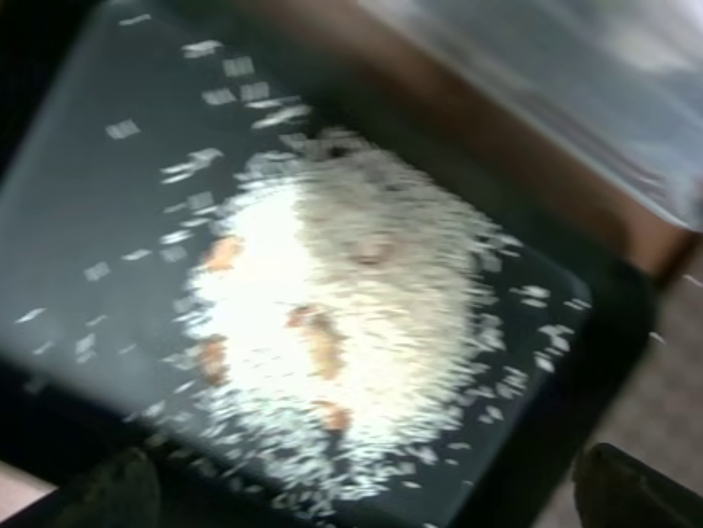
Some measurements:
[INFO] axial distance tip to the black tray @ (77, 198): 13.6 centimetres.
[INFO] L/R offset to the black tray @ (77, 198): Left by 11.6 centimetres.
